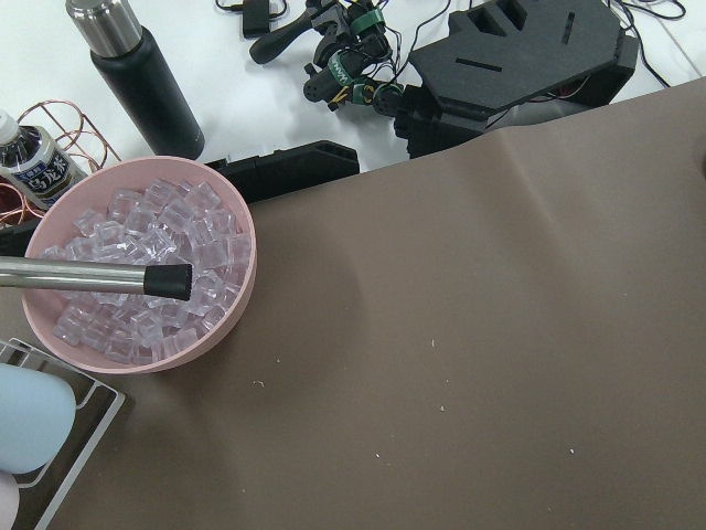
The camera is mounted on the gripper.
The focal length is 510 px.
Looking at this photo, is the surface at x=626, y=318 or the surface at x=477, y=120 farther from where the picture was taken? surface at x=477, y=120
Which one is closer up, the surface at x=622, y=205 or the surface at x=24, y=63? surface at x=622, y=205
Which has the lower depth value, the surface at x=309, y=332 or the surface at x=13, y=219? surface at x=309, y=332
